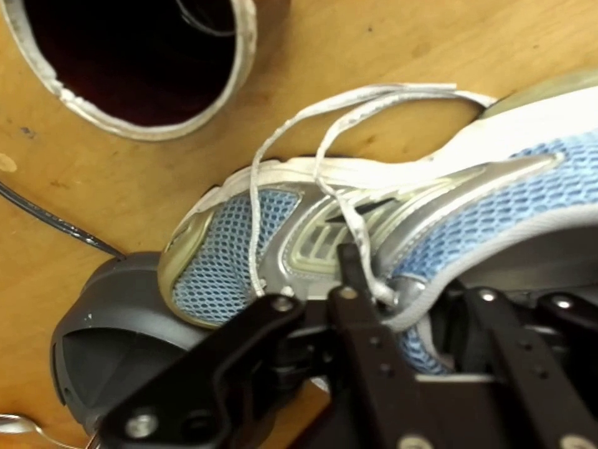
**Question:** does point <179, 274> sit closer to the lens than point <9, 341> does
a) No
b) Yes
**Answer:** b

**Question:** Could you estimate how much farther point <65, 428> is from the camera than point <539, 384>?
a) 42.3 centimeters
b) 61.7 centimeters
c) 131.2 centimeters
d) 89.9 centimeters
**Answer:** a

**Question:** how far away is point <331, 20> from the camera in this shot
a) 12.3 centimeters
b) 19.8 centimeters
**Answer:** b

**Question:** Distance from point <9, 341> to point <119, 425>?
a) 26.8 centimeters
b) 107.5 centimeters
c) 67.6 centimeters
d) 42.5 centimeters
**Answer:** d

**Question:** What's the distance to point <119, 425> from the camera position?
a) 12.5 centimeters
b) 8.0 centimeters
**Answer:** b

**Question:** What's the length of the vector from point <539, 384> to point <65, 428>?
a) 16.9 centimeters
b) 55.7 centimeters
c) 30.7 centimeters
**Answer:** b

